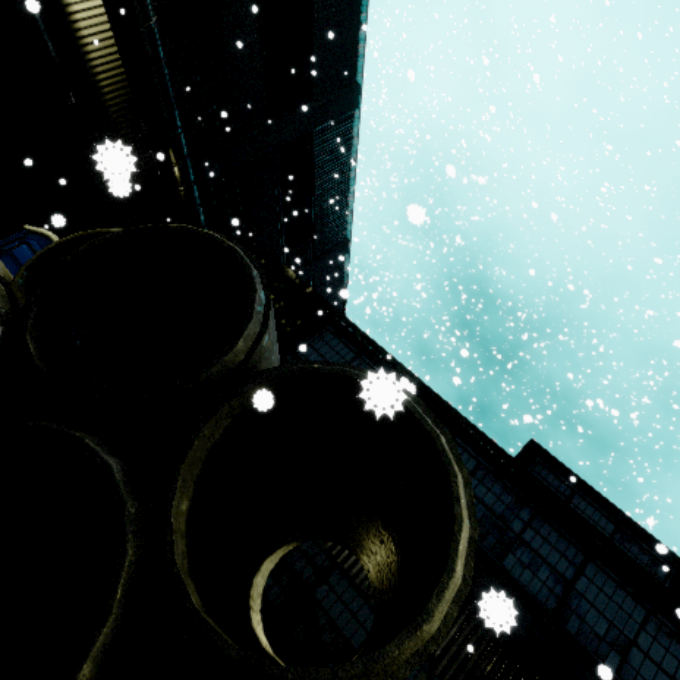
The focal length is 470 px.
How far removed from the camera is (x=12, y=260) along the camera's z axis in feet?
28.2

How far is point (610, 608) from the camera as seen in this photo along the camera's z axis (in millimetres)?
9370

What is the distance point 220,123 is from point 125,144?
121 inches

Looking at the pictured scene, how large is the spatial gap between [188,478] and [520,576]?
865 centimetres

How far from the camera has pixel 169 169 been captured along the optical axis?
12279mm

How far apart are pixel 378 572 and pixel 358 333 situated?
662cm

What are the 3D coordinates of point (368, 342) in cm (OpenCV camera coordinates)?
(75, 3, 1226)

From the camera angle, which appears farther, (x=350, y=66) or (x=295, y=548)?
(x=350, y=66)

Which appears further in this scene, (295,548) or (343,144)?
(343,144)

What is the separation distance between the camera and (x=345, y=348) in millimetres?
12462

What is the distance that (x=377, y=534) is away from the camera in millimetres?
5968

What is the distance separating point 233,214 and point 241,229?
2.85 feet

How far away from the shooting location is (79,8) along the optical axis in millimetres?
9678

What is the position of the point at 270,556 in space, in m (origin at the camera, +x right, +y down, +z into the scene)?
(-1.03, 3.17, 7.21)

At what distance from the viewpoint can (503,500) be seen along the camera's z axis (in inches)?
410

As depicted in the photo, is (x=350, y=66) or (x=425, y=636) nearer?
(x=425, y=636)

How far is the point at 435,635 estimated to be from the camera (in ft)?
9.00

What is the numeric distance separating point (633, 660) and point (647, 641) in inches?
18.0

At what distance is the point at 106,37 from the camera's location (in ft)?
34.1

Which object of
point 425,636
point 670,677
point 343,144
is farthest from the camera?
point 343,144

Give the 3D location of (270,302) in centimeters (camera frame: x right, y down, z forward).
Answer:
(-60, -33, 402)

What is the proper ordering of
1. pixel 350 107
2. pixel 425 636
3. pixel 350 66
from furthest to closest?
1. pixel 350 107
2. pixel 350 66
3. pixel 425 636

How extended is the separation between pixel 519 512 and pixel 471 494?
8.14m
